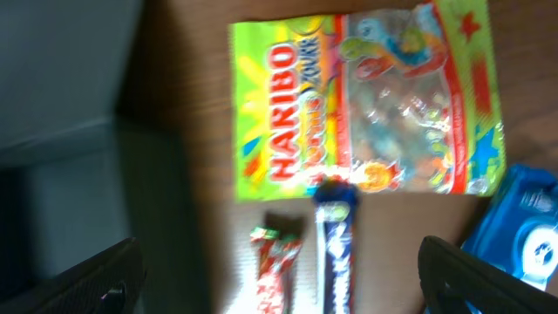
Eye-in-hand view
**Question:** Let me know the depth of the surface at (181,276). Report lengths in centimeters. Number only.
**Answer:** 21.5

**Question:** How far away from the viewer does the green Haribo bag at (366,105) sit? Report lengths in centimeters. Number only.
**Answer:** 20.0

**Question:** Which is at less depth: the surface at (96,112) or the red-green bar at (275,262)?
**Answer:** surface at (96,112)

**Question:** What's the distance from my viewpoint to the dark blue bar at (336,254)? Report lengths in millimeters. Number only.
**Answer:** 194

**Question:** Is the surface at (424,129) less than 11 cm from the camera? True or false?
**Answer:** False

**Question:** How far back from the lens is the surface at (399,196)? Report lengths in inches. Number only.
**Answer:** 8.4

